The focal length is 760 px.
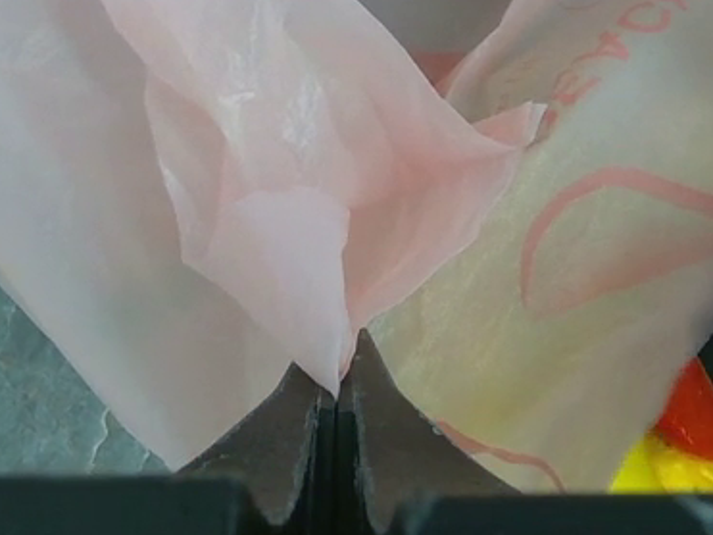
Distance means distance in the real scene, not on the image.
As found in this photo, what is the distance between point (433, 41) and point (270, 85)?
20.8cm

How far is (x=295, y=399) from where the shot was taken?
0.351 ft

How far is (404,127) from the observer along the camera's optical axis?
145 millimetres

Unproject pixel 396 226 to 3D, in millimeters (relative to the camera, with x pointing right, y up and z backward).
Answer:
(8, 8, -146)

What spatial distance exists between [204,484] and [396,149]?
0.382 feet

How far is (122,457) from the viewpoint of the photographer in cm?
33.1

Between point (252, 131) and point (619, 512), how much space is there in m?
0.11

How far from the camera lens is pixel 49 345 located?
1.065ft

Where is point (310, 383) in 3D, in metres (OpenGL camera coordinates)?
(-0.007, -0.018, -0.114)

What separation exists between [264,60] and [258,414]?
0.230 feet

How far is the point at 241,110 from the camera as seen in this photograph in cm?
13.7

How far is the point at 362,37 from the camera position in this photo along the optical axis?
0.472ft

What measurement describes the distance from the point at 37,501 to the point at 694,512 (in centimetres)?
2.9

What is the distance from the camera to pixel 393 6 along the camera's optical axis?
32.8cm

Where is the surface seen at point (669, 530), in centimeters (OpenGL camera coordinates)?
(1.4, -1.1, -3.3)

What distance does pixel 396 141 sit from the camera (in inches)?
5.74

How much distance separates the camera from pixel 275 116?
140 millimetres
